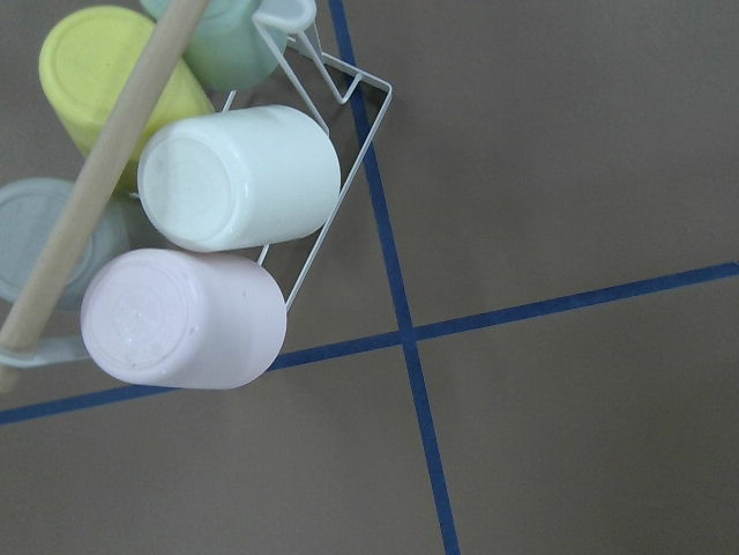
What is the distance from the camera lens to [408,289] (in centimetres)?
38.0

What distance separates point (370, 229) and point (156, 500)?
0.800 feet

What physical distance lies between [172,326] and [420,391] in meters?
0.203

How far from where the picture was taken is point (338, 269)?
38.2 centimetres

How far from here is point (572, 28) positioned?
1.261 feet

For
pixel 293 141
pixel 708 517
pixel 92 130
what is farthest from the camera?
pixel 708 517

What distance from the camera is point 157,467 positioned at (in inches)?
14.97

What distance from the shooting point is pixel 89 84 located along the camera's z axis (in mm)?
224

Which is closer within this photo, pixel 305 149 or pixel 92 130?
pixel 92 130

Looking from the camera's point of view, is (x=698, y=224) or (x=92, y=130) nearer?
(x=92, y=130)

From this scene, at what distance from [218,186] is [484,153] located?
21.9 cm

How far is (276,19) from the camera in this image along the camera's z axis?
0.768ft

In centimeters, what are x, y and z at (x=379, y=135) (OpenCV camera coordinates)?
(0.7, -10.4, 38.5)

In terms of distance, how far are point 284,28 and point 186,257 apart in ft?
0.359

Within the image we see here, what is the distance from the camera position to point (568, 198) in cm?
37.9

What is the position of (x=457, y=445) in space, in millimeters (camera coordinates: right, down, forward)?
(61, 115, 374)

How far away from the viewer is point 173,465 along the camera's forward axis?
38.0cm

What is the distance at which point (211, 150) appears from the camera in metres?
0.226

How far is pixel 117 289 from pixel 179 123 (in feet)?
0.245

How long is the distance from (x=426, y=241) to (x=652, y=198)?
0.161 metres

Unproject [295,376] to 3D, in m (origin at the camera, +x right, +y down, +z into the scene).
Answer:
(-0.053, 0.068, 0.380)

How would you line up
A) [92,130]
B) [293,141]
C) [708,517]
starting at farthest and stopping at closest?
[708,517] → [293,141] → [92,130]

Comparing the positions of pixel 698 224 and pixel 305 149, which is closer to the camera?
pixel 305 149
